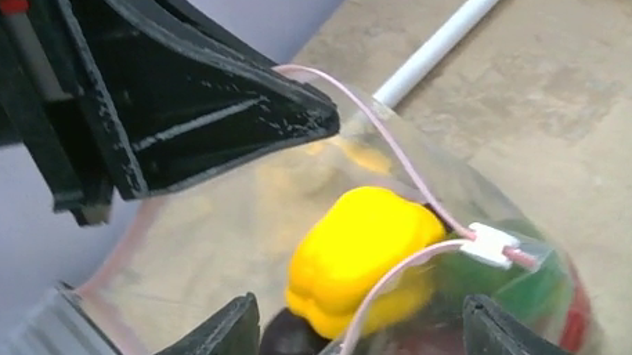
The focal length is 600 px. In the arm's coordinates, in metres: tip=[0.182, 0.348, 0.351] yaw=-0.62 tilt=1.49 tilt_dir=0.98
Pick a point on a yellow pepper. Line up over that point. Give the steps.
Yellow pepper: at (376, 227)
Spot straight below the gripper: below the image
Offset right in the image ≈ -0.036 m
Offset up in the image ≈ 0.113 m
Image right, in the arm's axes = (cos(yaw), sin(yaw)) = (cos(-0.62), sin(-0.62)) = (0.814, -0.581)
Image up, in the arm's axes = (-sin(yaw), cos(yaw)) = (0.581, 0.814)
Move = offset right × image right + offset up × image up = -0.036 × (0.814, -0.581) + 0.113 × (0.581, 0.814) = (0.036, 0.113) m
Goal = tip + move = (0.182, 0.348) + (0.036, 0.113) = (0.218, 0.461) m
Length of the move = √(0.036² + 0.113²) = 0.119 m
Already lined up (within 0.02 m)? 0.119 ≥ 0.02, so no
